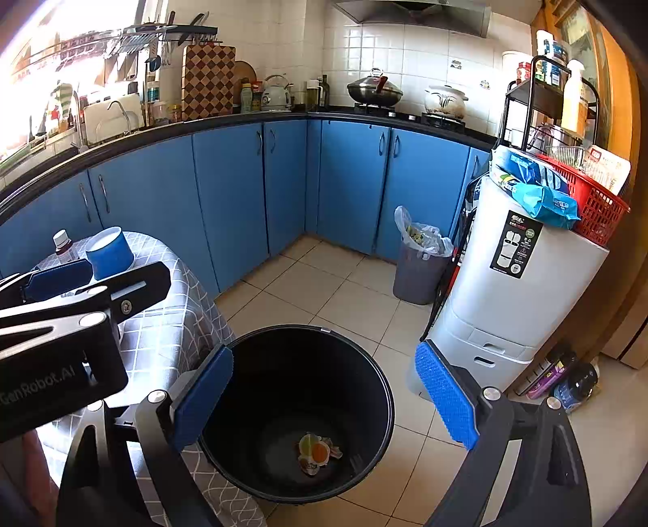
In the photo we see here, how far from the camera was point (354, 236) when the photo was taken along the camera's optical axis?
1.406 m

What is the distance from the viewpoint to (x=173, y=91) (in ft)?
2.782

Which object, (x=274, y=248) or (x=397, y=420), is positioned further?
(x=274, y=248)

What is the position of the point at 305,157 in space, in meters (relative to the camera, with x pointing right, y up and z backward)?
(-0.100, 0.653, -1.268)

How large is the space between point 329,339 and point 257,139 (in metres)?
0.944

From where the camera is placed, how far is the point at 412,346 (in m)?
0.954

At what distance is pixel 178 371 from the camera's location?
0.188m

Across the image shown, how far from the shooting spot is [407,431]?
666mm

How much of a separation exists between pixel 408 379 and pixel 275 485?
63.3cm

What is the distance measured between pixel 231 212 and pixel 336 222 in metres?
0.643

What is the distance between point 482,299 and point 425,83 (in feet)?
4.790

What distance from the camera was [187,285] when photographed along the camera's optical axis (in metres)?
0.282

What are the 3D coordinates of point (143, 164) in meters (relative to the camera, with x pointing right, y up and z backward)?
(-0.539, 0.332, -0.546)

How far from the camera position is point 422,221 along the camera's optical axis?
1.165 metres

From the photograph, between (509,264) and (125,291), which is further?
(509,264)

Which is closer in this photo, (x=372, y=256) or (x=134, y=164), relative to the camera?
(x=134, y=164)

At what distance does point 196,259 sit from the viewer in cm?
89.0
